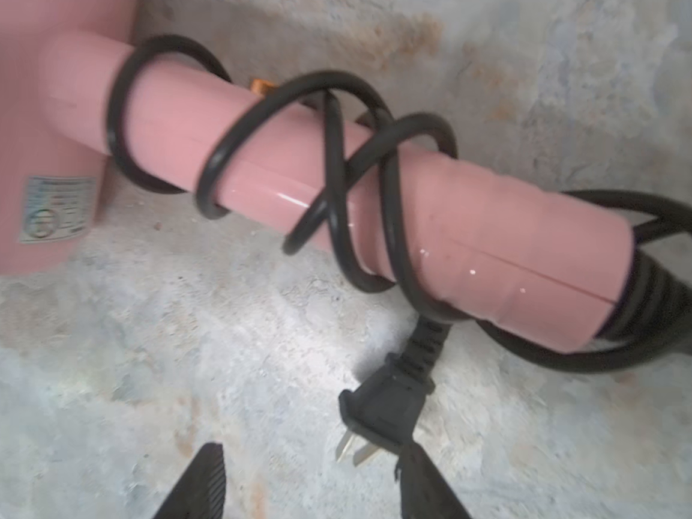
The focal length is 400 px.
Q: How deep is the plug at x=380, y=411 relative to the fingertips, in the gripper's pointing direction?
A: 2.9 cm.
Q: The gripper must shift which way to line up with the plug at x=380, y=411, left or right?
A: Right.
